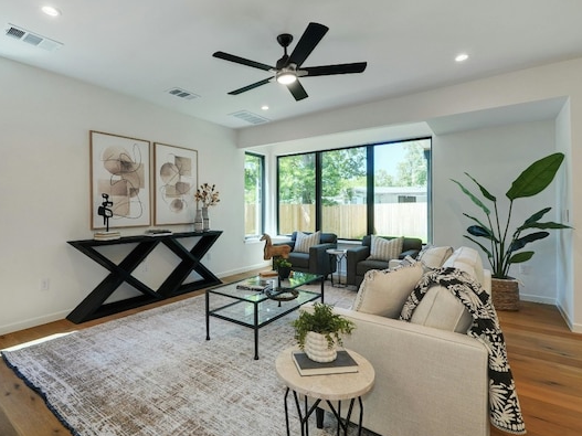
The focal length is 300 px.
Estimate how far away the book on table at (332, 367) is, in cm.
130.6
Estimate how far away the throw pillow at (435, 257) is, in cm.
281.2
